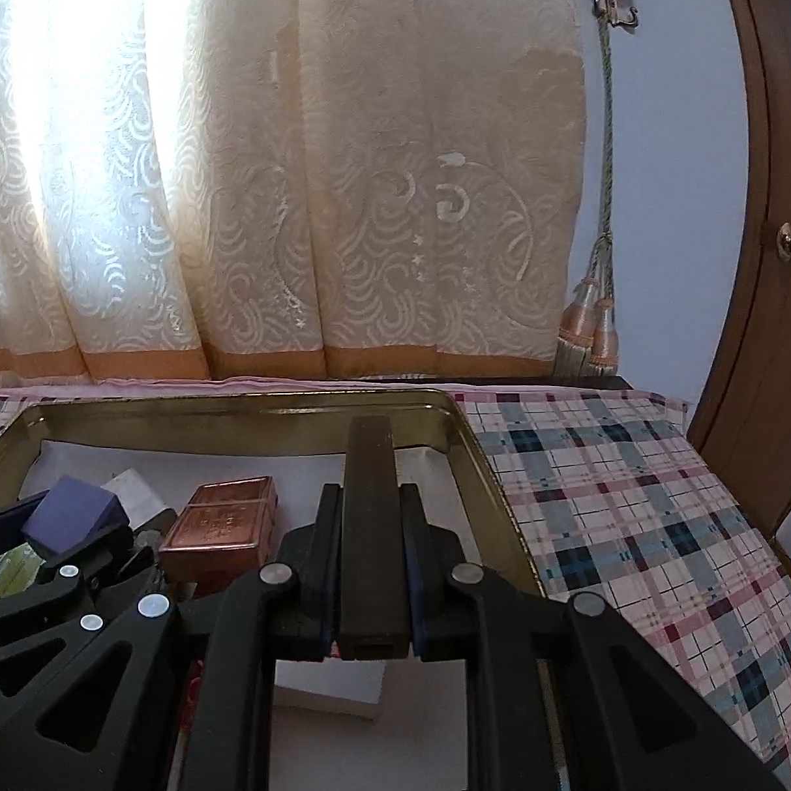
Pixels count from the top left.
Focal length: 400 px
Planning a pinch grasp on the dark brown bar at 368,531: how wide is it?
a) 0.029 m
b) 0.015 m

b) 0.015 m

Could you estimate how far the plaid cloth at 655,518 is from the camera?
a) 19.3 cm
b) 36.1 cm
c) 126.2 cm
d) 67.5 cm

a) 19.3 cm

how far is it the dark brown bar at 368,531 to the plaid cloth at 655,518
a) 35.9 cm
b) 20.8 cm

b) 20.8 cm

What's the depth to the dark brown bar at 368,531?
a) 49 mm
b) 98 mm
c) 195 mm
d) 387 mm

b) 98 mm

